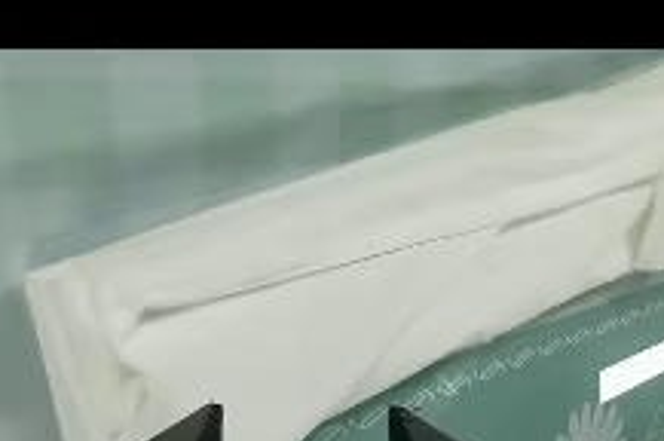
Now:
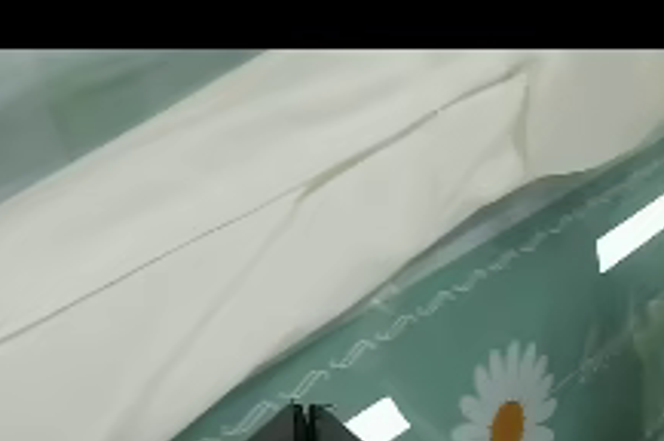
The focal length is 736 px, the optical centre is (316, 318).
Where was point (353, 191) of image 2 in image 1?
[513, 238]
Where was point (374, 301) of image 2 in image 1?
[512, 332]
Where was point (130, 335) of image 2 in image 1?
[354, 305]
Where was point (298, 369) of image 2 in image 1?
[453, 370]
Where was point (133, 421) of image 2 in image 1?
[342, 375]
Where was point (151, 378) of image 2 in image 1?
[360, 344]
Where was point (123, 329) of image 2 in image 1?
[351, 299]
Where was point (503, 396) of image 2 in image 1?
out of view
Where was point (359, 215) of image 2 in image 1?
[514, 258]
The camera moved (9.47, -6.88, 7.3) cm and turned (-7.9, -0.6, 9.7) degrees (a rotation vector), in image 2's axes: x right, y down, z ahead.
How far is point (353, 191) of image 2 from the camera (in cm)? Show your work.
In image 1: (513, 238)
Lens distortion: small
Corrected for the turn = (513, 238) rotated by (7.9, 0.6, -9.7) degrees = (501, 99)
Disparity in x = 501 − 353 = 148 px
Pixels from centre = 501 − 316 = 185 px
Depth = (focal length × move right − pixels from centre × move ahead) / disparity = (736 × 9.47 − 185 × 7.3) / 148 = (6969.92 − 1350.5) / 148 = 5619.42 / 148 = 38.0 cm
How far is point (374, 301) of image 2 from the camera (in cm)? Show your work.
In image 1: (512, 332)
Lens distortion: small
Corrected for the turn = (512, 332) rotated by (7.9, 0.6, -9.7) degrees = (513, 196)
Disparity in x = 513 − 374 = 139 px
Pixels from centre = 513 − 316 = 197 px
Depth = (focal length × move right − pixels from centre × move ahead) / disparity = (736 × 9.47 − 197 × 7.3) / 139 = (6969.92 − 1438.1) / 139 = 5531.82 / 139 = 39.8 cm
